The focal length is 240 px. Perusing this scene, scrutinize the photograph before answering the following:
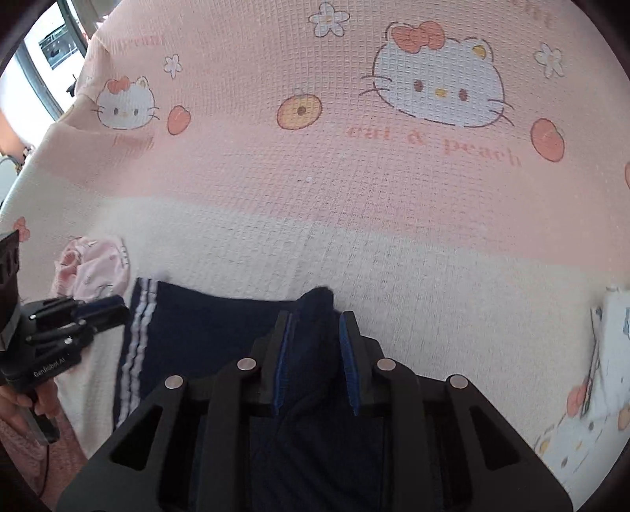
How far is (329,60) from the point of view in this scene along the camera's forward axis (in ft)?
0.740

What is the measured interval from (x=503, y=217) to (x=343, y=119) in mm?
238

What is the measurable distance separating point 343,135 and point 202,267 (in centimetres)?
24.8

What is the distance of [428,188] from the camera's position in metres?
0.258

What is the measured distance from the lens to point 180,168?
0.377 meters

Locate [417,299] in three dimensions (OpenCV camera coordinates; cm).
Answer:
(9.8, 3.8, 20.7)

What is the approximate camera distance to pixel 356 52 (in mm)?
211

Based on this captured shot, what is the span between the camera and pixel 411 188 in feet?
0.862

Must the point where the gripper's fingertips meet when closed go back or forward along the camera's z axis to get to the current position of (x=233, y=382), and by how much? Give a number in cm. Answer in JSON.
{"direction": "back", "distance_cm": 5.9}

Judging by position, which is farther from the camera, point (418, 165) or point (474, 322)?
point (418, 165)

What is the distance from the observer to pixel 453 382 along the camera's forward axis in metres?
0.068

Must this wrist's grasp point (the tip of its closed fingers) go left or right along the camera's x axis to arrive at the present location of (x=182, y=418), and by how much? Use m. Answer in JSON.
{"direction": "left", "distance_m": 0.042}

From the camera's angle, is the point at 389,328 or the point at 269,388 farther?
the point at 389,328

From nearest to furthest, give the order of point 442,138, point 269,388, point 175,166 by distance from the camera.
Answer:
point 269,388
point 442,138
point 175,166

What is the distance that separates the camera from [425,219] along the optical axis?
0.796ft

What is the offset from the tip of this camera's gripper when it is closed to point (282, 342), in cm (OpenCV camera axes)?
(-1.3, -0.2, -3.5)

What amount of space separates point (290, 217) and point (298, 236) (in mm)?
28

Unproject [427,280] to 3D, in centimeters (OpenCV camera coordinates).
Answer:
(11.0, 2.1, 21.3)

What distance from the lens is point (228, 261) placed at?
0.893ft

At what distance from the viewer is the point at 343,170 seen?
291 mm

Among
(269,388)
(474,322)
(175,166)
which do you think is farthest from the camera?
(175,166)

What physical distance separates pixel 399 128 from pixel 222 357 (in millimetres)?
330

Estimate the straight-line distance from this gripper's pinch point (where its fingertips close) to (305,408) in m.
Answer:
0.090

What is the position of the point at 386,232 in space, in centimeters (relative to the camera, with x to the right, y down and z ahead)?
(7.8, -2.7, 24.6)

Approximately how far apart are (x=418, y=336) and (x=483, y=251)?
4.67 inches

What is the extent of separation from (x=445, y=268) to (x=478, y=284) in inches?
1.58
